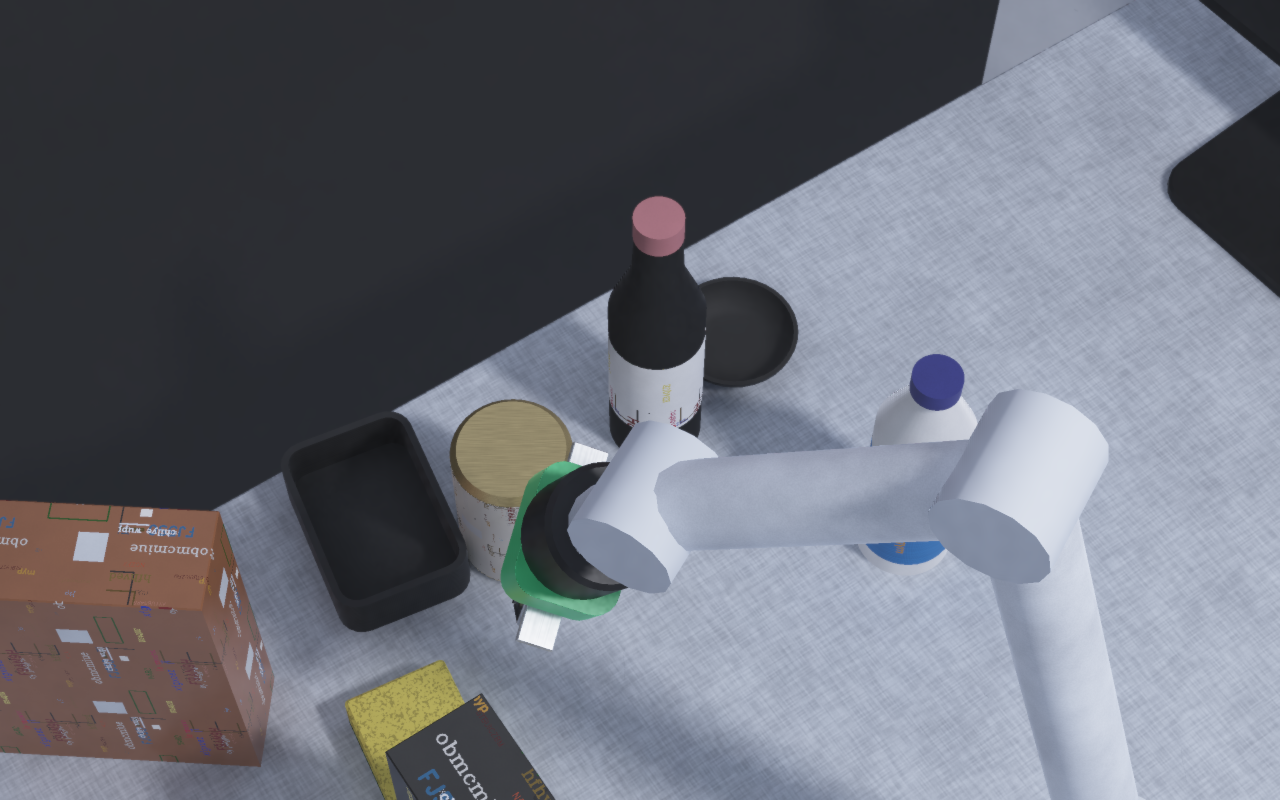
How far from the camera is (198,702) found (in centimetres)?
126.1

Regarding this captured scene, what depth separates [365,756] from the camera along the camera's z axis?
4.395 ft

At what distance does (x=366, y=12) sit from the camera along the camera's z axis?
5.621 ft

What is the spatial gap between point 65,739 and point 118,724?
0.046 metres

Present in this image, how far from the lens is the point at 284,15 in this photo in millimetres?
1661

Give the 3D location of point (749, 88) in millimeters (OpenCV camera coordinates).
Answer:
(104, -297, 2126)

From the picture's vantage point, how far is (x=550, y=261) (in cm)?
215.0

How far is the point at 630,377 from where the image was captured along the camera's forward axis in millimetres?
1368

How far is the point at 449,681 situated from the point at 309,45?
587 millimetres

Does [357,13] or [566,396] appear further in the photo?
[357,13]

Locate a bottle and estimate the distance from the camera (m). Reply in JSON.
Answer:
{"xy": [656, 328], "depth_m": 1.322}

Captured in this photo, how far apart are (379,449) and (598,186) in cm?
70.0

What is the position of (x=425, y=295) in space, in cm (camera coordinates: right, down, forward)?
(-19.9, -9.7, 206.4)

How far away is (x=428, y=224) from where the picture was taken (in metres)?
1.980

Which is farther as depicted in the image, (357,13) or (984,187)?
(357,13)

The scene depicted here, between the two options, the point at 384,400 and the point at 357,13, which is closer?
the point at 357,13

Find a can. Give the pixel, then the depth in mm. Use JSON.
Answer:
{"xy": [500, 472], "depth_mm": 1321}

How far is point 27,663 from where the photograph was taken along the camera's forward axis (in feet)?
4.026

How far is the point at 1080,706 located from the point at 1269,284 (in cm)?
59.5
